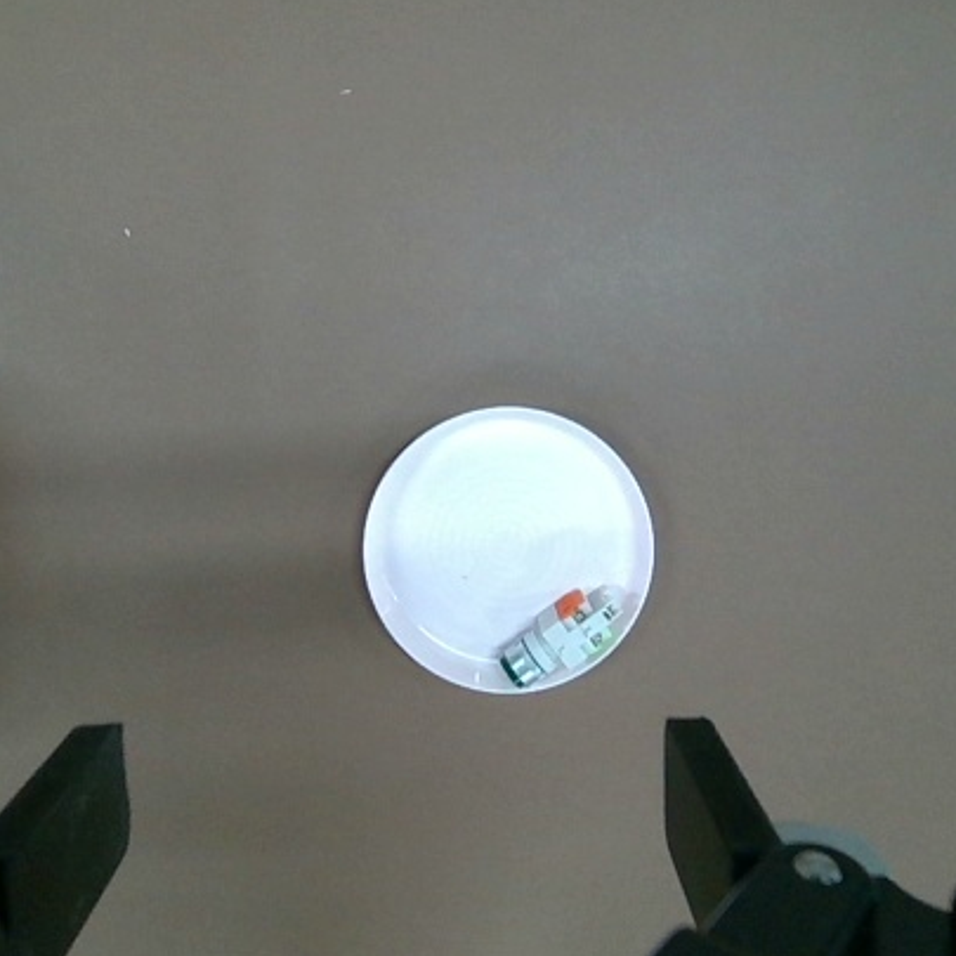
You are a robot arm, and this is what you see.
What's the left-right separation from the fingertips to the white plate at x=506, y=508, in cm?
right 4.7 cm
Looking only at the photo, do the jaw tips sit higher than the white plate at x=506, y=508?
no
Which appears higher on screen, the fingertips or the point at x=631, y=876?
the fingertips
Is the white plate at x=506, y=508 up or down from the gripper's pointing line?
down
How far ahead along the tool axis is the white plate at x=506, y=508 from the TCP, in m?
0.423 m
